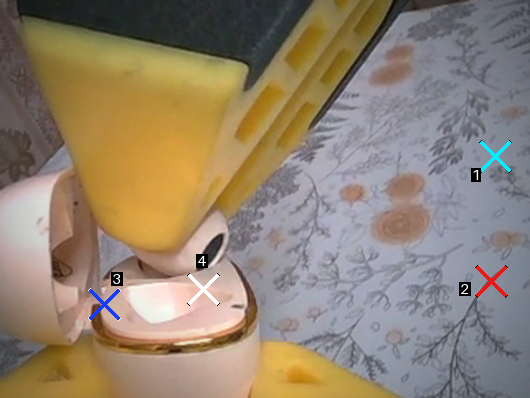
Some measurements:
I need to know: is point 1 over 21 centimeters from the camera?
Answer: Yes.
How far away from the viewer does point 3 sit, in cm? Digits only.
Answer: 8.5
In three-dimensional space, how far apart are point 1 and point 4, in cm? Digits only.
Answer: 43.3
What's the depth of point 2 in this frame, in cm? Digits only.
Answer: 39.5
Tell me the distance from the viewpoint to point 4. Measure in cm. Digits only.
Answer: 8.6
